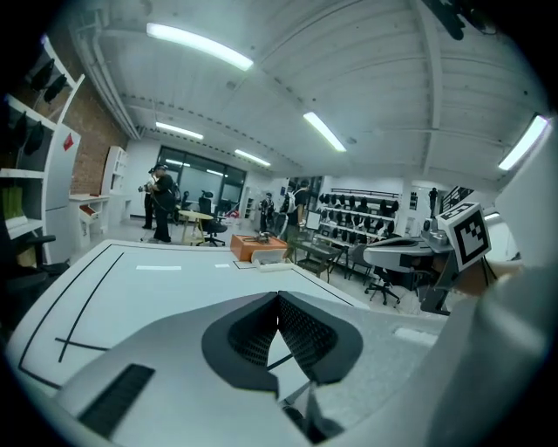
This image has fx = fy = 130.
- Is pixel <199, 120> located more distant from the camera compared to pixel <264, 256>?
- Yep.
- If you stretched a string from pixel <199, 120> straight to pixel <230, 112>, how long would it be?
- 0.84 m.
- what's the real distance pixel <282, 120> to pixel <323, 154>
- 1.58 m.
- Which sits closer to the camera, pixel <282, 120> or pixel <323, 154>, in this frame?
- Pixel <282, 120>.
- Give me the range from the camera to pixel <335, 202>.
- 3.27 m.
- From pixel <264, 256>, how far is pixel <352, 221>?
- 2.97 m.
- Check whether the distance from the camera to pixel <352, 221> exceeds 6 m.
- Nope.
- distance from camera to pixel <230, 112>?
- 2.18 m.
